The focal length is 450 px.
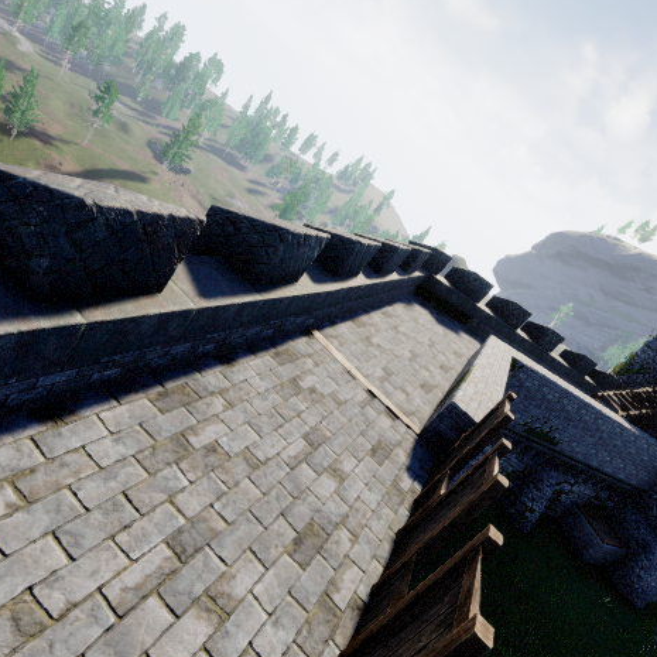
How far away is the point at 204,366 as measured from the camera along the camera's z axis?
246 inches

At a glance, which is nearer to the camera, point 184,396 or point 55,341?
point 55,341

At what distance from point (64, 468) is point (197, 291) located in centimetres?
223

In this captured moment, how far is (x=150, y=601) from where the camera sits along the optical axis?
12.0ft

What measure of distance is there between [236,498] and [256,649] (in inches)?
55.4

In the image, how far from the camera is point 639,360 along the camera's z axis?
26.9 meters

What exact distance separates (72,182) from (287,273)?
3.36m

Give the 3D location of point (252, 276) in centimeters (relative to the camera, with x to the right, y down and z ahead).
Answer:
(-104, -73, 646)

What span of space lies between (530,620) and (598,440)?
817cm

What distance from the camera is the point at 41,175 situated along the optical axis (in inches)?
158

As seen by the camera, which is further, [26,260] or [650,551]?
[650,551]

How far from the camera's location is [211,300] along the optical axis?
5498 millimetres

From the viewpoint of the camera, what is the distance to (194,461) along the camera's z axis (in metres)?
4.94

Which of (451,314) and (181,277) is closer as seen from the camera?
(181,277)

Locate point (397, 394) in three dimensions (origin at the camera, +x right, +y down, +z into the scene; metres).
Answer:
(1.48, 1.39, 9.38)

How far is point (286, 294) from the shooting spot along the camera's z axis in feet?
23.0

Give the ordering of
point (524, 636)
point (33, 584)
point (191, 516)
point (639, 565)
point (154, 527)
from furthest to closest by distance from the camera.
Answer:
point (639, 565)
point (524, 636)
point (191, 516)
point (154, 527)
point (33, 584)

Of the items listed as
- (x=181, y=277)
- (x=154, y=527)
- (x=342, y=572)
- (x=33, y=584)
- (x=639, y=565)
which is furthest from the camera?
(x=639, y=565)

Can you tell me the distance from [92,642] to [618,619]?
24744 mm

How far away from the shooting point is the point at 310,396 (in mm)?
7305

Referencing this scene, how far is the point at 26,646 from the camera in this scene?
3050 millimetres

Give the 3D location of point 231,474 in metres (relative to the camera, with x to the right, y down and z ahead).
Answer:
(-1.04, 1.59, 5.10)

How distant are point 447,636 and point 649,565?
27146 mm
